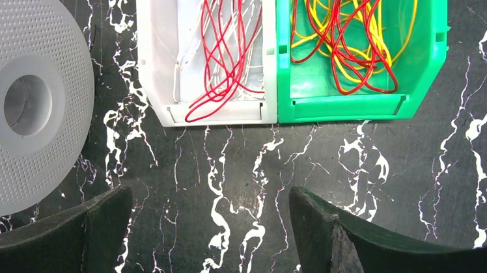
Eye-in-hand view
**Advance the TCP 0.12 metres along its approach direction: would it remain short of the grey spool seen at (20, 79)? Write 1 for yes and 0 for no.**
1

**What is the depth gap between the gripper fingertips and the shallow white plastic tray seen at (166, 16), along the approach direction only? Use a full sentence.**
Moving straight along its axis, the tool tip reaches the level of the shallow white plastic tray seen at (166, 16) after 8.2 inches.

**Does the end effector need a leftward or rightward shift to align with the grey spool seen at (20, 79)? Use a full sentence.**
With respect to the fingers, the grey spool seen at (20, 79) is located on the left.

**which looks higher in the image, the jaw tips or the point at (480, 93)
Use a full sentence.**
The point at (480, 93) is higher in the image.

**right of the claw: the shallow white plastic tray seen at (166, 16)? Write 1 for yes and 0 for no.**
0

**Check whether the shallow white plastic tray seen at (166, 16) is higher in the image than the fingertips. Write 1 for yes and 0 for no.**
1.

